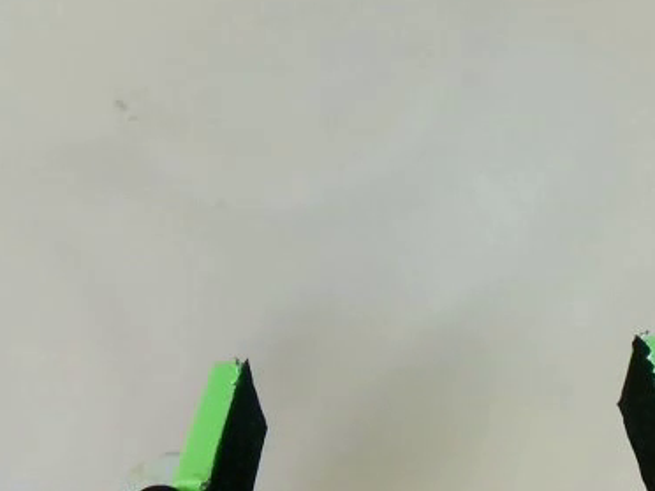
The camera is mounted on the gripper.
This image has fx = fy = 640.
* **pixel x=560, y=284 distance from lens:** 15 in.
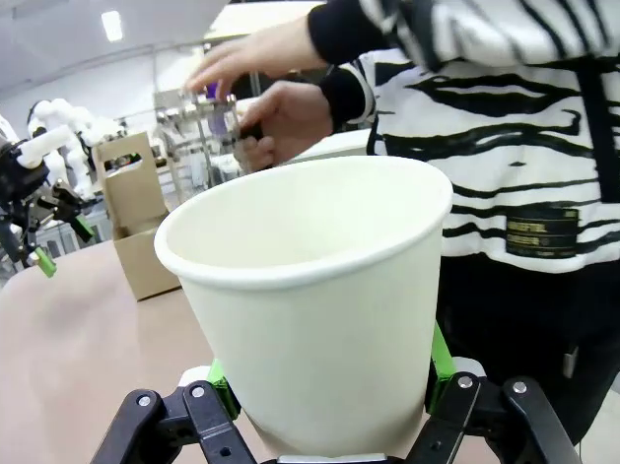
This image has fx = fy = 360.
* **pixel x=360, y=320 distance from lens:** 3 in.
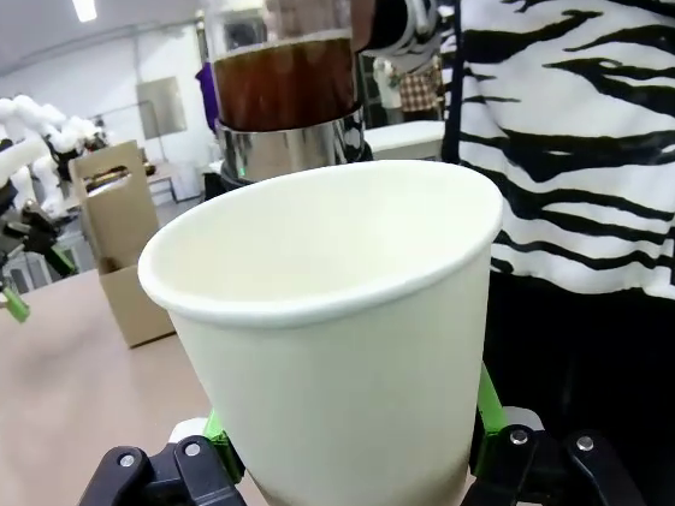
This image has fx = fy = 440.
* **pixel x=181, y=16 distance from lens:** 207 in.
